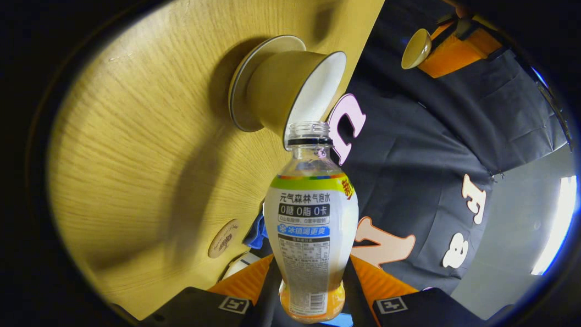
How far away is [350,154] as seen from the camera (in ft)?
2.750

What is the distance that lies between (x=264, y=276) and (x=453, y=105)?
1072 mm

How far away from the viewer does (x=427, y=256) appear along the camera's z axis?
54.5 cm

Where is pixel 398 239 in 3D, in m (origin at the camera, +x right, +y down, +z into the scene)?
(0.454, 0.368, 0.588)

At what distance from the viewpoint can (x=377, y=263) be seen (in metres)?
0.569

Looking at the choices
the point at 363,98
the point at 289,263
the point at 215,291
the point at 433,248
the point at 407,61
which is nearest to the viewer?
the point at 215,291

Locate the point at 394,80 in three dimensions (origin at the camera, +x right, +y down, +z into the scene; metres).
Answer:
(0.516, -0.512, 0.712)

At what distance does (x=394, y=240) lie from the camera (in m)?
0.589

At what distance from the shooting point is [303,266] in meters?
0.092

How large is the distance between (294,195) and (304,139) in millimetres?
38

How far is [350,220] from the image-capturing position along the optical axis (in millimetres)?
94

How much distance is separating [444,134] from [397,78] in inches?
18.55

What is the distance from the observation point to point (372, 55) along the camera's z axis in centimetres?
64.7

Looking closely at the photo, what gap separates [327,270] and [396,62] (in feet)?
3.096

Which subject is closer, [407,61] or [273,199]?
[273,199]

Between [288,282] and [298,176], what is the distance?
3.58 inches

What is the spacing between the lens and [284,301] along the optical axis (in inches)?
4.36

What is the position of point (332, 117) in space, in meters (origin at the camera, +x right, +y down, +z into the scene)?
(0.169, -0.216, 0.696)

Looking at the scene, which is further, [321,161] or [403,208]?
[403,208]

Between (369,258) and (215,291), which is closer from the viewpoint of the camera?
(215,291)

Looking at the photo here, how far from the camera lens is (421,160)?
2.560ft

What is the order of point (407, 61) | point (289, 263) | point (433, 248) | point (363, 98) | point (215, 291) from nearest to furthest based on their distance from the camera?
point (215, 291)
point (289, 263)
point (407, 61)
point (433, 248)
point (363, 98)

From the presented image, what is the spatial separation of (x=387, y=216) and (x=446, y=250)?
0.459 metres
